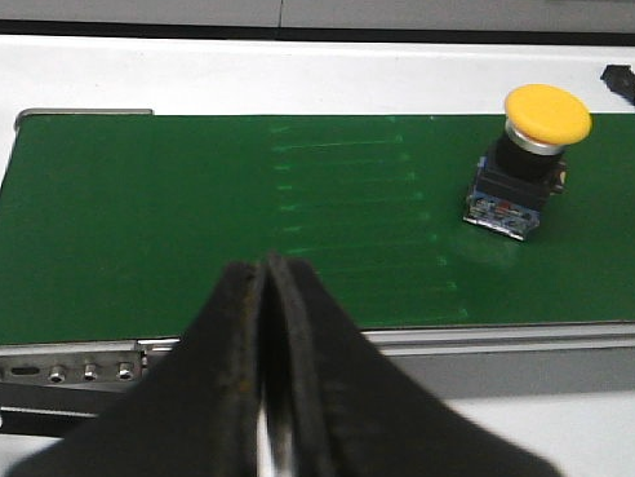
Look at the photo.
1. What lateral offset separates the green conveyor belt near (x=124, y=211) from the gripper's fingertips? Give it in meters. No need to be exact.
Looks like 0.07 meters left.
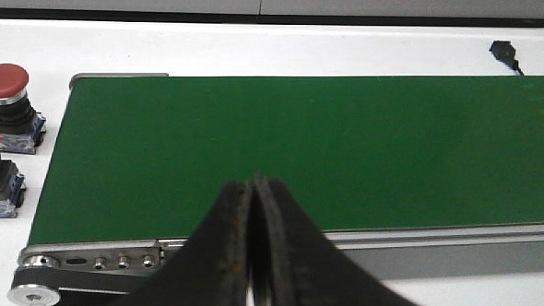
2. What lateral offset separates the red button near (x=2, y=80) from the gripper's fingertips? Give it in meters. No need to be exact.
Looks like 0.19 meters left.
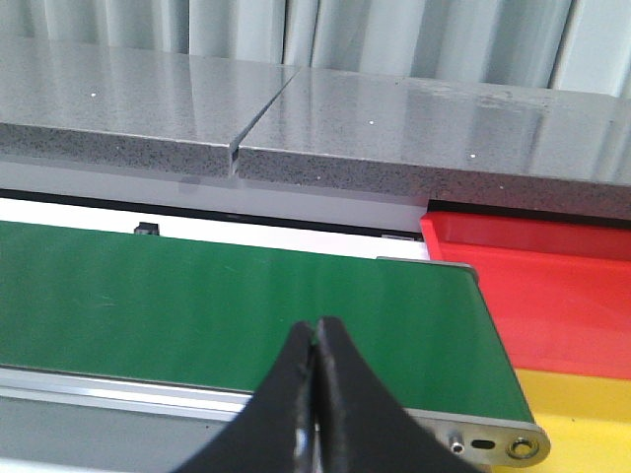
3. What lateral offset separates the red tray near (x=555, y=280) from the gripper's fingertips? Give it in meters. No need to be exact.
Looks like 0.24 meters right.
